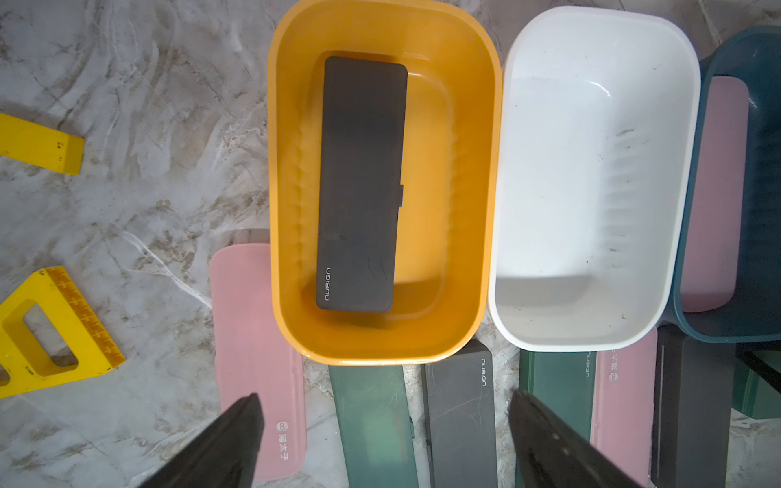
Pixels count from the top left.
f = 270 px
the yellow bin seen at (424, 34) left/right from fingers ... right 0.029 m
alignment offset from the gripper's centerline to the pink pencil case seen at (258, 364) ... left 0.120 m, then down 0.116 m
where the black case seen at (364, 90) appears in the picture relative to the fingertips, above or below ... above
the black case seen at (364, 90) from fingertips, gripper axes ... left 0.017 m, then up 0.098 m, then forward 0.187 m
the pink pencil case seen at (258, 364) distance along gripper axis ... 0.123 m
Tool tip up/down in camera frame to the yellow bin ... up
